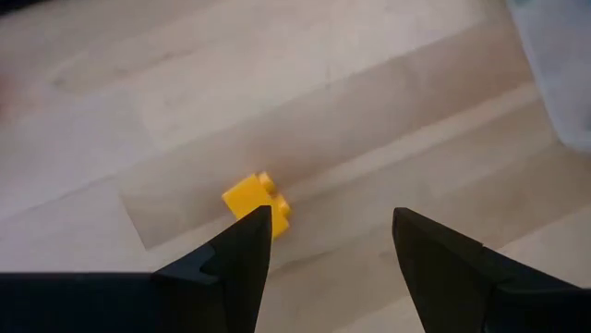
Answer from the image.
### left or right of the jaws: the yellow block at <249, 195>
left

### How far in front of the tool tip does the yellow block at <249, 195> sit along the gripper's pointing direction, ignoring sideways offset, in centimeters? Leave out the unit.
4.3

